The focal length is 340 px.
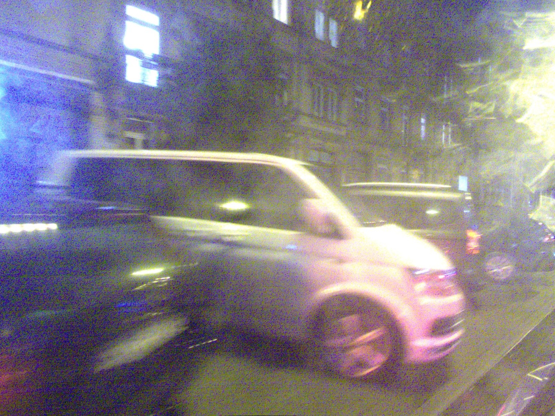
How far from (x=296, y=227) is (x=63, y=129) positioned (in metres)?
9.63

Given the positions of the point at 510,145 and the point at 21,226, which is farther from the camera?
the point at 510,145

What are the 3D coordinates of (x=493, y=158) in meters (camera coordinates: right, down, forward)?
(20.11, -4.40, 33.12)

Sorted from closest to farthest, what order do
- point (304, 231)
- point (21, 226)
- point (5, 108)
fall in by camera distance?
point (21, 226) < point (304, 231) < point (5, 108)

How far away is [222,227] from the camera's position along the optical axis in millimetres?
3256

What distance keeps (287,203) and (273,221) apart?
212 mm

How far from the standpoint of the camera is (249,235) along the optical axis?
3.19 meters

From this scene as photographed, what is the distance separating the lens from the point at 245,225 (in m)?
3.21

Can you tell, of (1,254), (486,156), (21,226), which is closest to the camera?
(21,226)

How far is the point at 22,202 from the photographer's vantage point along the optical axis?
1.38 metres

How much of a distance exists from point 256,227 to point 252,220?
3.0 inches

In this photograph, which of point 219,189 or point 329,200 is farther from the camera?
point 219,189

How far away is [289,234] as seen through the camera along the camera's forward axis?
10.2 feet

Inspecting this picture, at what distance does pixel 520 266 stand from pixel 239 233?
626cm

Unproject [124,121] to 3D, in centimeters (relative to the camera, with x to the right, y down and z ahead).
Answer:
(-488, -263, 1070)

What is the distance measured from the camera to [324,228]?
2.92 m

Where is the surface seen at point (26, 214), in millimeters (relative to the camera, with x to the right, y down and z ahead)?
(-1028, 24, 1363)

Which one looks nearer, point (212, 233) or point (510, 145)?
point (212, 233)

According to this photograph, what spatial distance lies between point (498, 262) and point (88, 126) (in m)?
10.8

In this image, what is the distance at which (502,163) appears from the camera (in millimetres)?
33527

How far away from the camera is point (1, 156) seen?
28.1 feet

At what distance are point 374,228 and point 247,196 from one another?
136cm

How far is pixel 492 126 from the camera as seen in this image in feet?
109
